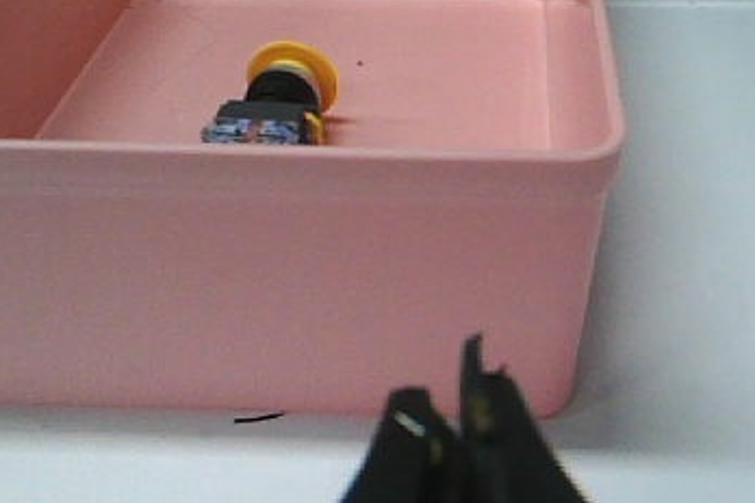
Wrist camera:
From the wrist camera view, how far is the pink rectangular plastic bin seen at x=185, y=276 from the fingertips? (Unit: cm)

18.5

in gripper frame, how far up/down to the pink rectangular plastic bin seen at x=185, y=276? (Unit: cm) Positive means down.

5.6

